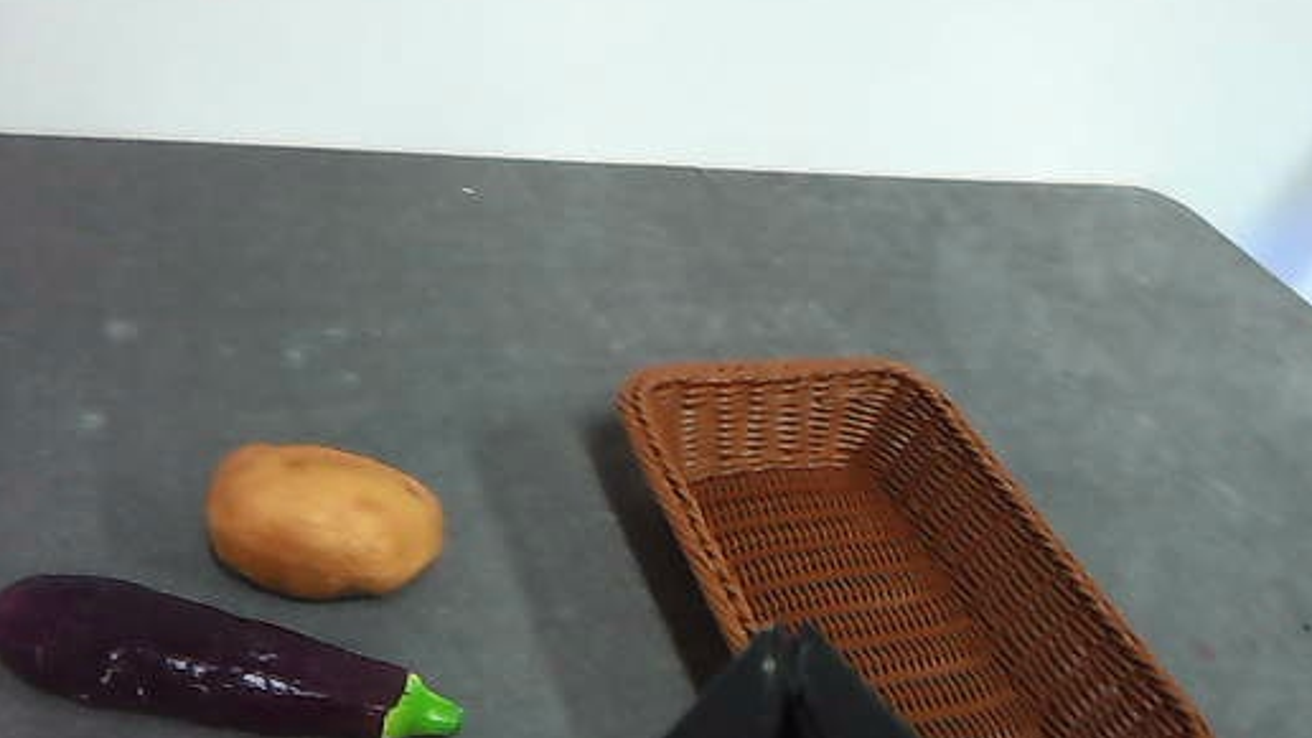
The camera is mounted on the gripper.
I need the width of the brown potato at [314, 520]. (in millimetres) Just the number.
61
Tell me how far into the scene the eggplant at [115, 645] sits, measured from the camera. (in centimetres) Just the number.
41.0
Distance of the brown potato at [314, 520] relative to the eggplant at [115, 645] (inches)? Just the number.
3.2
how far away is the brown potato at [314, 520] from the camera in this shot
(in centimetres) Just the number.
46.0
